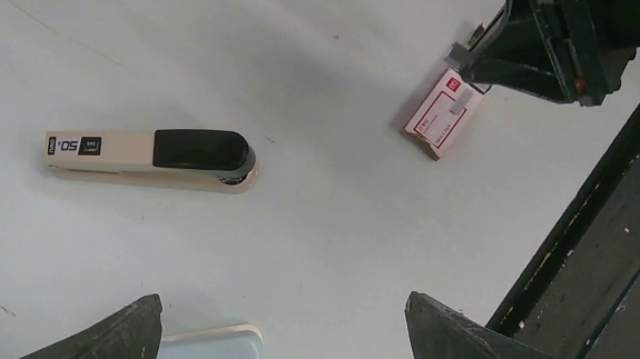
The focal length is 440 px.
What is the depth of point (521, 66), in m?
0.257
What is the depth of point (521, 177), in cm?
37.0
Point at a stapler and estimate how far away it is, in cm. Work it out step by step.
Pixel: (208, 160)
Endpoints: (46, 149), (255, 164)
Apparent size = √((255 − 46)² + (164 − 149)²) = 210 px
Actual size ≈ 14.4 cm
Depth = focal length × actual size ÷ apparent size = 440 × 14.4 ÷ 210 = 30.2 cm
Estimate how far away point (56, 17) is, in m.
0.330
